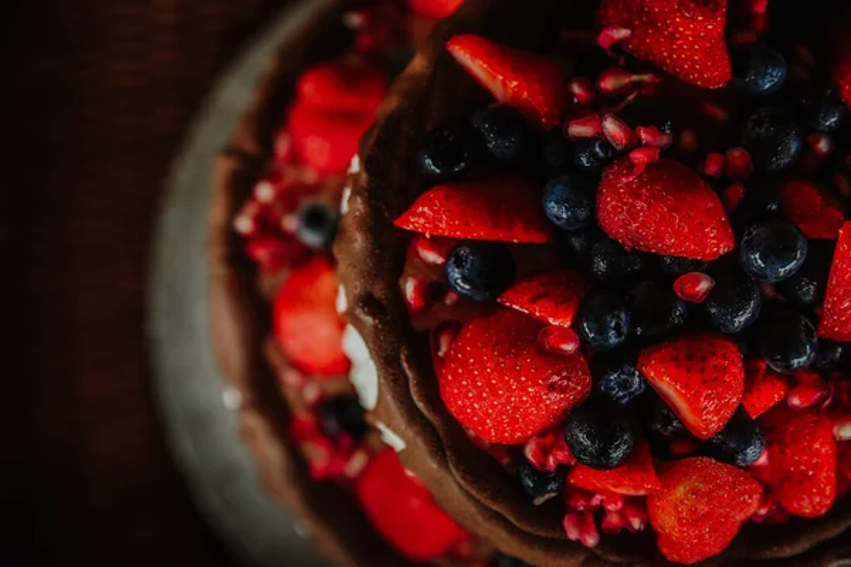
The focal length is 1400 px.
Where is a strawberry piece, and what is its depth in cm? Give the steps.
Pixel: (481, 211)
Endpoints: (404, 211), (545, 216)
Span in the image = √((545 − 404)² + (216 − 211)²) = 141 px
Real span ≈ 3.0 cm
Depth = focal length × real span / span in the image = 1400 × 3.0 / 141 = 29.8 cm
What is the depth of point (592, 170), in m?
0.293
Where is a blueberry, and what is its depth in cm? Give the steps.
Pixel: (480, 270)
Endpoints: (446, 270), (514, 270)
Span in the image = 514 − 446 = 68 px
Real span ≈ 1.5 cm
Depth = focal length × real span / span in the image = 1400 × 1.5 / 68 = 30.9 cm
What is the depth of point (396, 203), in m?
0.314
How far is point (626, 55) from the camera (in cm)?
30.9
